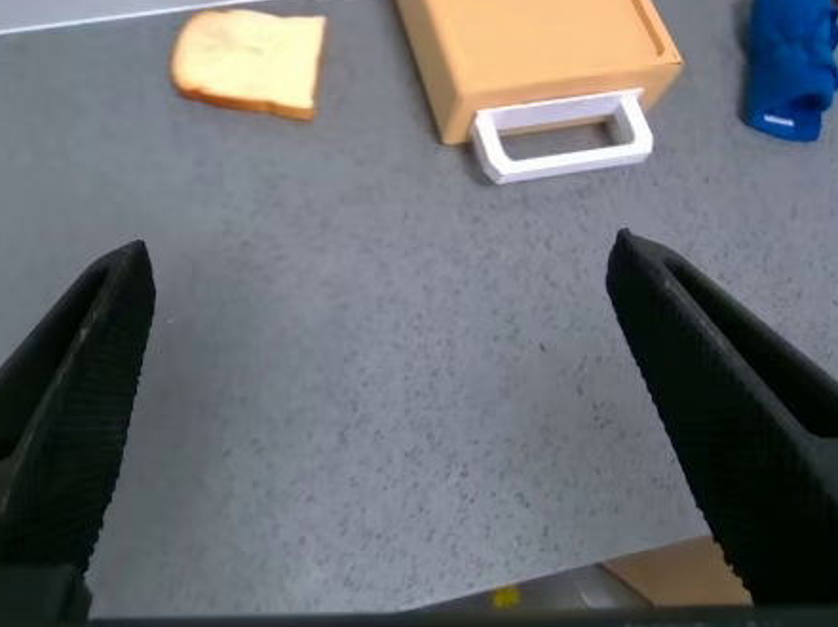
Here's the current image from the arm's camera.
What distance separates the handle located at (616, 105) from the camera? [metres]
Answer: 0.531
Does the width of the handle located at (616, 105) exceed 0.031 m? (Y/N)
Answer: Y.
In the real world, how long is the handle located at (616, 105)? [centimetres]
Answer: 15.0
